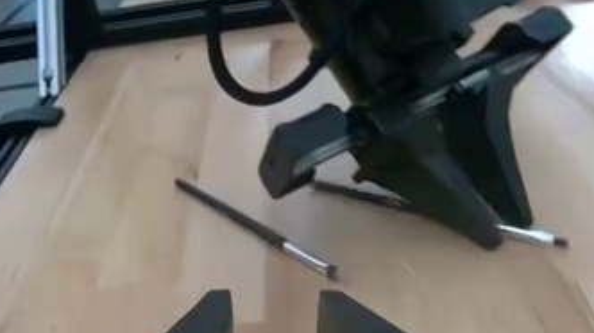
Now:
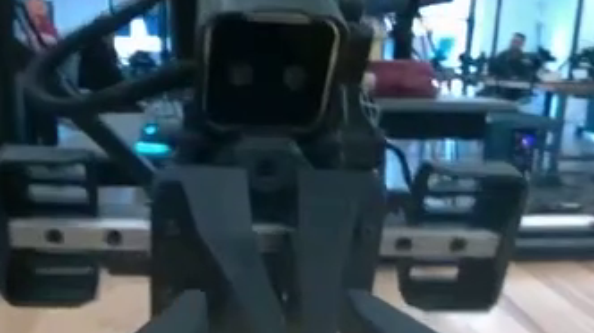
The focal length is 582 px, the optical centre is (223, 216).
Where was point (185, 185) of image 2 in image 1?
moved
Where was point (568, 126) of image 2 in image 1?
out of view
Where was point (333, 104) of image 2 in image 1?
moved
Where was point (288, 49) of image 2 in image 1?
moved
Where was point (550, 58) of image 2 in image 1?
out of view
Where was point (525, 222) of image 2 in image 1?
out of view
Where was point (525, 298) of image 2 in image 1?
out of view
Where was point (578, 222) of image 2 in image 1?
out of view
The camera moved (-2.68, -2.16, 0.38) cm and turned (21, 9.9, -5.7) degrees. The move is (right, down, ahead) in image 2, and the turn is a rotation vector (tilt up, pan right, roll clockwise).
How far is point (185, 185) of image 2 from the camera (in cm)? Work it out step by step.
In image 1: it moved, so can't triangulate
Estimated depth ≈ 17.9 cm
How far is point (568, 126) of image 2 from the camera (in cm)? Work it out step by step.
In image 1: out of view, so can't triangulate
Estimated depth ≈ 429.7 cm
